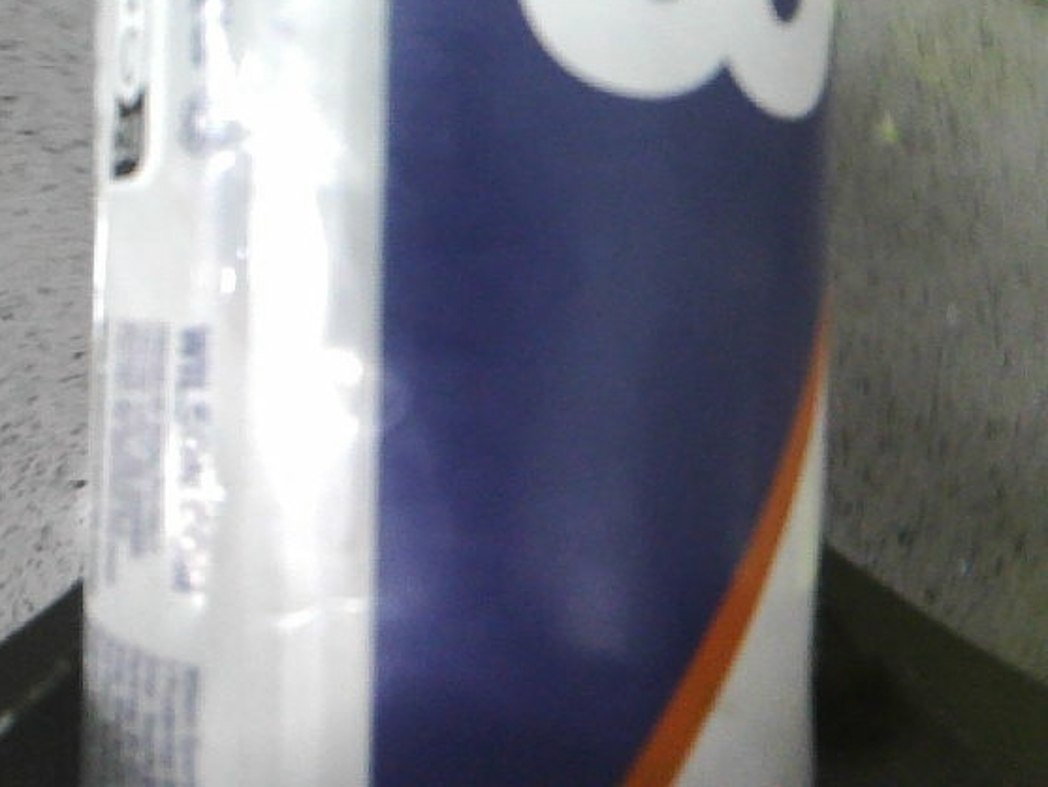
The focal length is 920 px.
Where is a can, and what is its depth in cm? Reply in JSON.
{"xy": [460, 326], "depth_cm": 6.4}
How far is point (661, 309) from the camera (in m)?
0.068
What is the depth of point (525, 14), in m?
0.064
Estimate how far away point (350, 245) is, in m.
0.064
